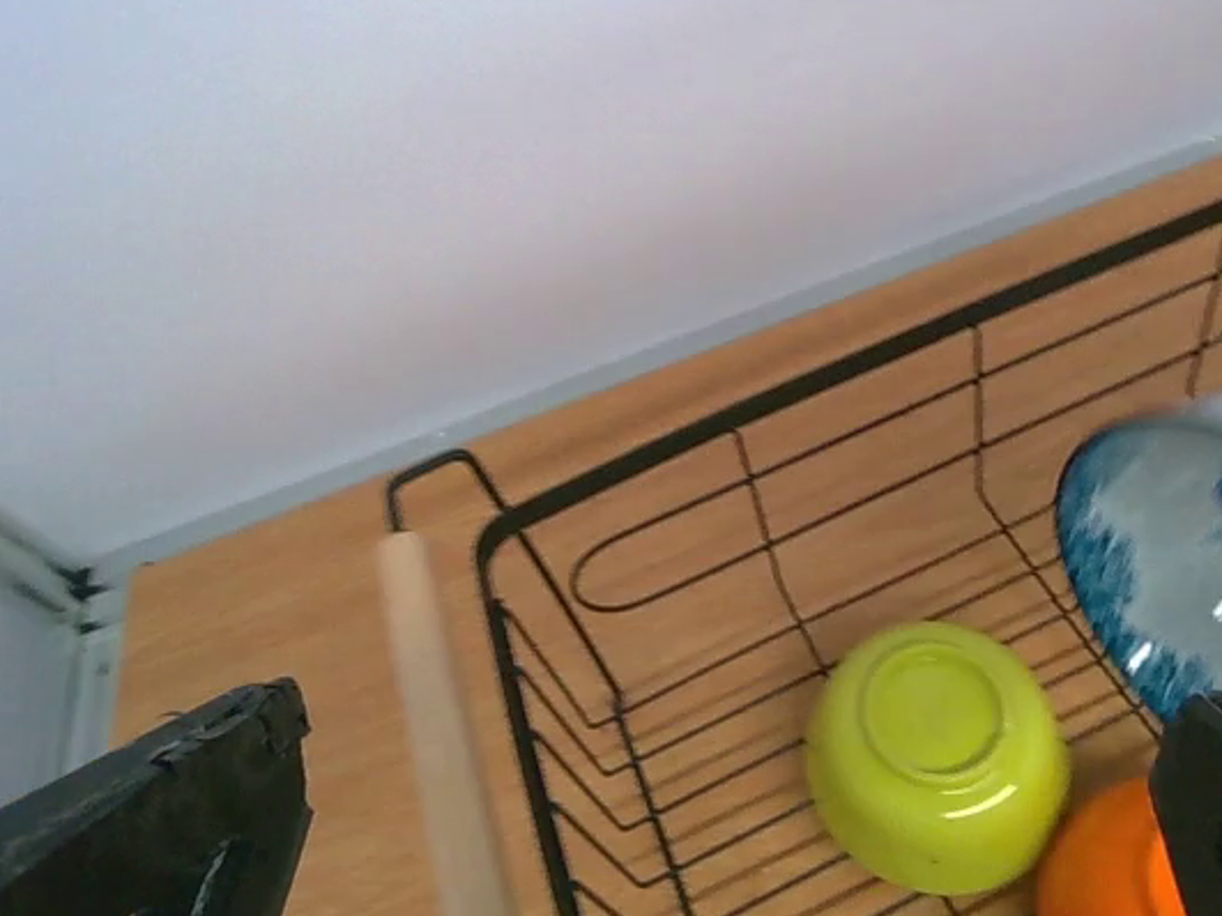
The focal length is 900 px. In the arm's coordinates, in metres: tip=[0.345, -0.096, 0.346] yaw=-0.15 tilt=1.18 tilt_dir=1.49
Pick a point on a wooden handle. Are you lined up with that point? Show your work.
Wooden handle: at (447, 776)
Going straight down, the gripper lands: below the image
Error right in the image ≈ -0.103 m
Error up in the image ≈ 0.049 m
Image right, in the arm's axes = (cos(yaw), sin(yaw)) = (cos(-0.15), sin(-0.15)) = (0.989, -0.149)
Image up, in the arm's axes = (-sin(yaw), cos(yaw)) = (0.149, 0.989)
Move = error right * image right + error up * image up = -0.103 * (0.989, -0.149) + 0.049 * (0.149, 0.989) = (-0.095, 0.064) m
Goal = tip + move = (0.345, -0.096) + (-0.095, 0.064) = (0.250, -0.032) m
Distance to move = sqrt((-0.095)^2 + 0.064^2) = 0.115 m
Lined up (within 0.02 m)? 0.115 >= 0.02, so no
